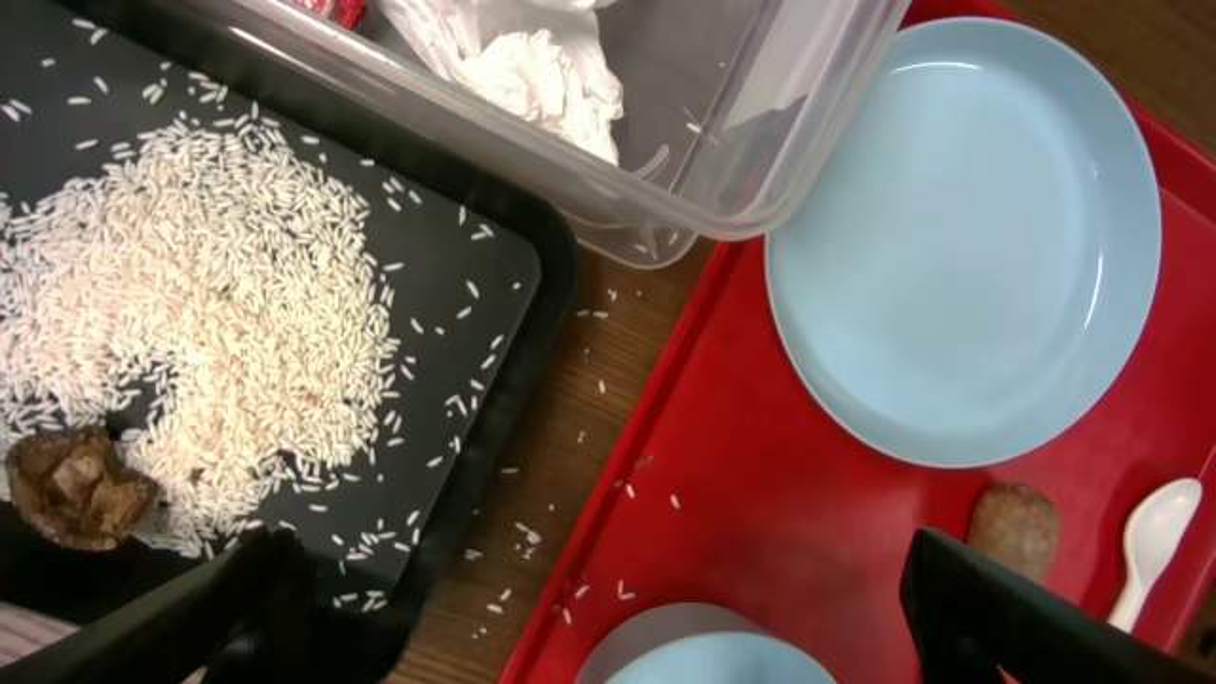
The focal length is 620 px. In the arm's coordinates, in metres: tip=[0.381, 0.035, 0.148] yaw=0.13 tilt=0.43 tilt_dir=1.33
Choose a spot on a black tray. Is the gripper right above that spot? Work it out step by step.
Black tray: at (542, 341)
Spot straight below the gripper: (541, 405)
Offset right in the picture ≈ 0.001 m
Offset up in the picture ≈ 0.027 m
Picture right, in the arm's axes = (cos(yaw), sin(yaw)) = (cos(0.13), sin(0.13)) = (0.992, 0.130)
Picture up, in the arm's axes = (-sin(yaw), cos(yaw)) = (-0.130, 0.992)
Move = offset right × picture right + offset up × picture up = 0.001 × (0.992, 0.130) + 0.027 × (-0.130, 0.992) = (-0.003, 0.027) m
Target = tip + move = (0.381, 0.035) + (-0.003, 0.027) = (0.378, 0.062) m
Distance to move = √((-0.003)² + 0.027²) = 0.027 m
Lined up (within 0.02 m)? 0.027 ≥ 0.02, so no
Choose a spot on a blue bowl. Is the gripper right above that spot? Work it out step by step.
Blue bowl: at (705, 650)
Spot straight below the gripper: (541, 405)
Offset right in the picture ≈ 0.057 m
Offset up in the picture ≈ -0.085 m
Picture right, in the arm's axes = (cos(yaw), sin(yaw)) = (cos(0.13), sin(0.13)) = (0.992, 0.130)
Picture up, in the arm's axes = (-sin(yaw), cos(yaw)) = (-0.130, 0.992)
Move = offset right × picture right + offset up × picture up = 0.057 × (0.992, 0.130) + (-0.085) × (-0.130, 0.992) = (0.068, -0.077) m
Target = tip + move = (0.381, 0.035) + (0.068, -0.077) = (0.449, -0.042) m
Distance to move = √(0.068² + (-0.077)²) = 0.103 m
Lined up (within 0.02 m)? 0.103 ≥ 0.02, so no
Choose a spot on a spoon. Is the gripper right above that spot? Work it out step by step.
Spoon: at (1161, 532)
Spot straight below the gripper: (541, 405)
Offset right in the picture ≈ 0.301 m
Offset up in the picture ≈ -0.068 m
Picture right, in the arm's axes = (cos(yaw), sin(yaw)) = (cos(0.13), sin(0.13)) = (0.992, 0.130)
Picture up, in the arm's axes = (-sin(yaw), cos(yaw)) = (-0.130, 0.992)
Move = offset right × picture right + offset up × picture up = 0.301 × (0.992, 0.130) + (-0.068) × (-0.130, 0.992) = (0.307, -0.028) m
Target = tip + move = (0.381, 0.035) + (0.307, -0.028) = (0.688, 0.007) m
Distance to move = √(0.307² + (-0.028)²) = 0.308 m
Lined up (within 0.02 m)? 0.308 ≥ 0.02, so no
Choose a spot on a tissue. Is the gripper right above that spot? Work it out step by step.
Tissue: at (521, 69)
Spot straight below the gripper: (541, 405)
Offset right in the picture ≈ -0.009 m
Offset up in the picture ≈ 0.124 m
Picture right, in the arm's axes = (cos(yaw), sin(yaw)) = (cos(0.13), sin(0.13)) = (0.992, 0.130)
Picture up, in the arm's axes = (-sin(yaw), cos(yaw)) = (-0.130, 0.992)
Move = offset right × picture right + offset up × picture up = -0.009 × (0.992, 0.130) + 0.124 × (-0.130, 0.992) = (-0.025, 0.122) m
Target = tip + move = (0.381, 0.035) + (-0.025, 0.122) = (0.356, 0.157) m
Distance to move = √((-0.025)² + 0.122²) = 0.125 m
Lined up (within 0.02 m)? 0.125 ≥ 0.02, so no
